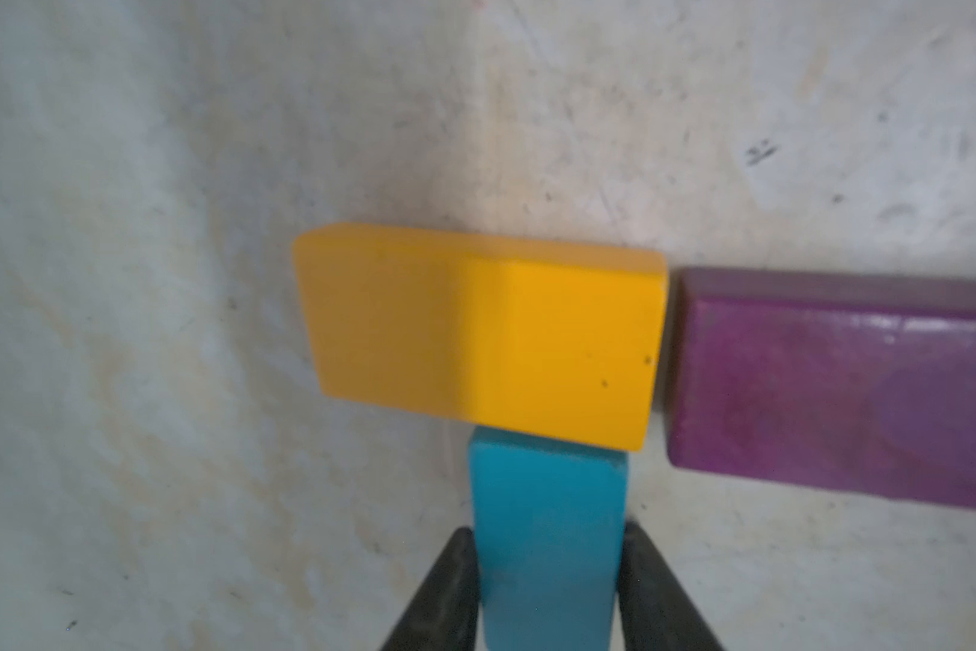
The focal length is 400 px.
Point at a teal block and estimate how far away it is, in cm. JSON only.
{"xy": [549, 489], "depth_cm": 7.1}
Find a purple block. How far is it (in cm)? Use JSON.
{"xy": [917, 389], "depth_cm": 5.3}
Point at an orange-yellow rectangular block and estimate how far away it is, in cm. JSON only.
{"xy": [493, 331], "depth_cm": 6.0}
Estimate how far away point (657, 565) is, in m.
0.077
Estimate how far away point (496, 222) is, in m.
0.068
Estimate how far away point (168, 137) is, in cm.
7.6
